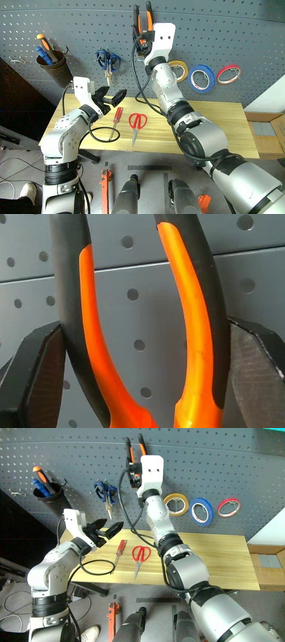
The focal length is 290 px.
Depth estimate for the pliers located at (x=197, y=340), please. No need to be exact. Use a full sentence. The pliers located at (x=197, y=340) lie at roughly 3 inches from the camera.
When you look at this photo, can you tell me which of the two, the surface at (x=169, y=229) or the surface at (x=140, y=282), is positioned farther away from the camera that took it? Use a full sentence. Between the surface at (x=169, y=229) and the surface at (x=140, y=282), the more distant from the lens is the surface at (x=140, y=282).
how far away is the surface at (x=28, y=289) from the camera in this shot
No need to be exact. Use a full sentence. Seen from the camera, the surface at (x=28, y=289) lies at a depth of 6 inches.
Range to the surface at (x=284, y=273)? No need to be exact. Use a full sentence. In camera coordinates, the surface at (x=284, y=273) has a depth of 5 inches.
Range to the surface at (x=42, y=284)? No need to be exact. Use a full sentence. Seen from the camera, the surface at (x=42, y=284) lies at a depth of 6 inches.
